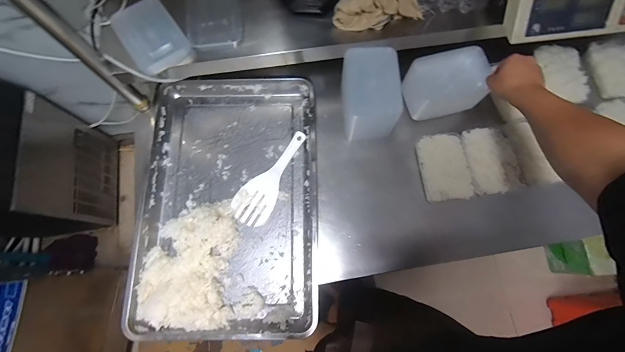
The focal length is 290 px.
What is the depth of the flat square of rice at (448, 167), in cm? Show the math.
Edges: (437, 134), (451, 199)
True size ~ 15.8 cm
Size in the image = sqrt((451 - 437)**2 + (199 - 134)**2) = 66 px
Depth = focal length * true size / size in the image = 290 * 15.8 / 66 = 69.4 cm
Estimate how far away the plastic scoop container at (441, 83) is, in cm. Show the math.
Edges: (402, 93), (492, 71)
True size ~ 21.6 cm
Size in the image = sqrt((492 - 402)**2 + (93 - 71)**2) = 93 px
Depth = focal length * true size / size in the image = 290 * 21.6 / 93 = 67.4 cm
